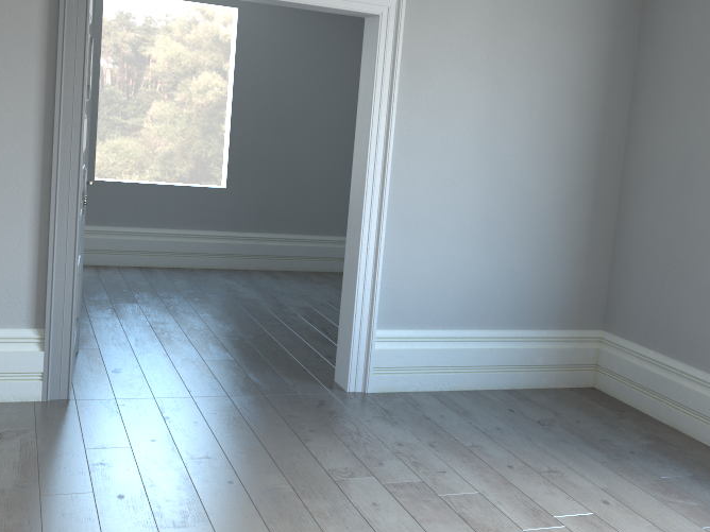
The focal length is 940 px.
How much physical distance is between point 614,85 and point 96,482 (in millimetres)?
3659

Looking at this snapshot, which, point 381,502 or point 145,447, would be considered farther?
point 145,447

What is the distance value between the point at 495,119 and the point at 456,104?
26 centimetres

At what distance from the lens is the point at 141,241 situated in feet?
28.7

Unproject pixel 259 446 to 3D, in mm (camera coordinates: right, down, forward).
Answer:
(-428, 817, 4317)

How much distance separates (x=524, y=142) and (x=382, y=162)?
0.90 meters

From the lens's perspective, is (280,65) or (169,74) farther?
(169,74)

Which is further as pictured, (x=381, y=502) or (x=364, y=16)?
(x=364, y=16)

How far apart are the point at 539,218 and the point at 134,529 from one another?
3.08 meters

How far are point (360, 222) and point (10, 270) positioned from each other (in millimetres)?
1779

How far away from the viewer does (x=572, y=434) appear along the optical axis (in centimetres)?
483

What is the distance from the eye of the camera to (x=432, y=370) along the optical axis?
5.42 m

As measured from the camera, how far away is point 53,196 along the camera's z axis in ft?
15.0

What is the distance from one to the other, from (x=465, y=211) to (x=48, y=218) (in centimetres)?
222

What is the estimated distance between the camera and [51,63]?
4.51 m

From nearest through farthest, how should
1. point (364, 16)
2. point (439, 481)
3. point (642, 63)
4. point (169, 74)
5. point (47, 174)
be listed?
point (439, 481), point (47, 174), point (364, 16), point (642, 63), point (169, 74)

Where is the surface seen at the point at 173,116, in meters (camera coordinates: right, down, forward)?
(-2.09, -1.73, 11.01)

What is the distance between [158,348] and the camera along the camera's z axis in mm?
5900

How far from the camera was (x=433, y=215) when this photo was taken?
5290 millimetres

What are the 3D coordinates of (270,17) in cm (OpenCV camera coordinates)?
(-79, -232, 882)

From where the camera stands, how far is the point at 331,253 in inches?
369

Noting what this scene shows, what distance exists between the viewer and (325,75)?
909cm

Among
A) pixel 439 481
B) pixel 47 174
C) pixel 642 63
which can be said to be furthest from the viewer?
pixel 642 63
